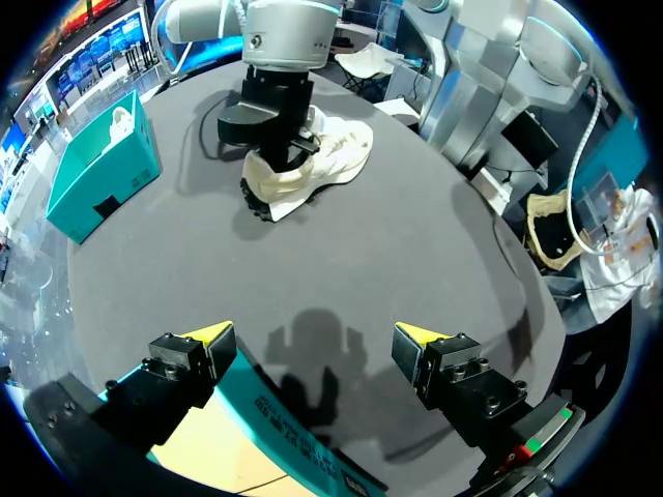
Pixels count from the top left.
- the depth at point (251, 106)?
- roughly 20.3 cm
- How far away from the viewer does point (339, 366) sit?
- roughly 27.3 cm
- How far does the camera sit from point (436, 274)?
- roughly 34.4 cm
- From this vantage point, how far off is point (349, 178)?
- roughly 39.7 cm
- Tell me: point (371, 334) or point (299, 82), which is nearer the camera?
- point (299, 82)
